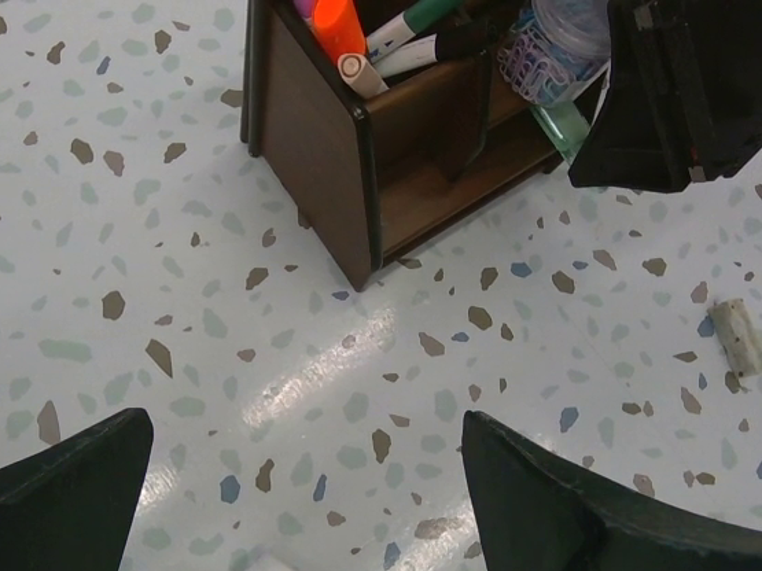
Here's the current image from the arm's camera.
What is the forward (approach-axis) distance from the jaw tips to the organizer near (339, 151), in m? Still 0.16 meters.
Is the gripper to the left of the organizer near (339, 151) in the image? True or false? True
